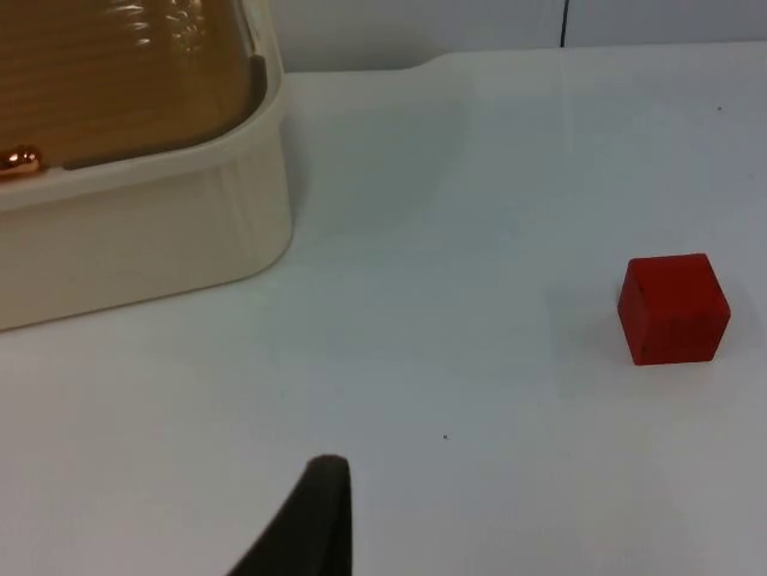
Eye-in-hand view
> how far away is the red block at pixel (674, 309) from the camera in this shot
Round it.
0.45 m
> Quick check: width of the red block at pixel (674, 309)? Round it.
0.07 m
